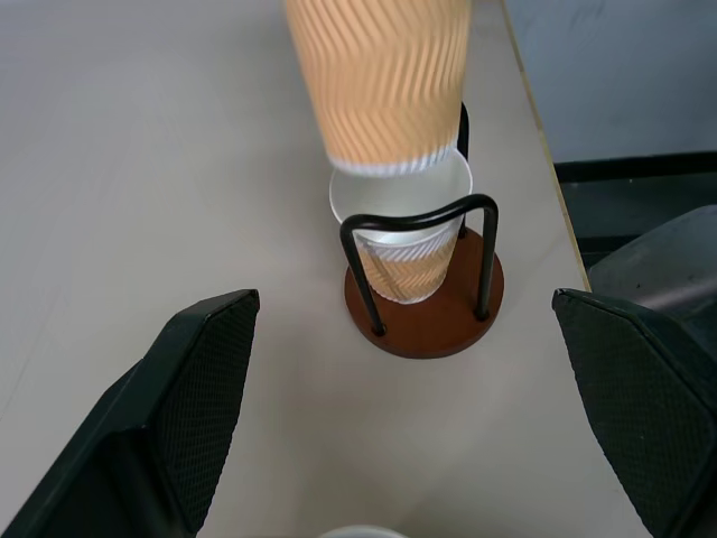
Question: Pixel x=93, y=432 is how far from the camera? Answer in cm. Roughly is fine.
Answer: ~6 cm

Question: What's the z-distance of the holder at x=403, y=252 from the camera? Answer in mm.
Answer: ~209 mm

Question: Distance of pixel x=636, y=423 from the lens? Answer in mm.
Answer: ~73 mm

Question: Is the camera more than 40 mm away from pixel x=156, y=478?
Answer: yes

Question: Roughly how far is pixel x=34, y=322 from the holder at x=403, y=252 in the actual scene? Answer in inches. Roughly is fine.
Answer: ~12 in

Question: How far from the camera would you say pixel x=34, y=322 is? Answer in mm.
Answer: ~341 mm

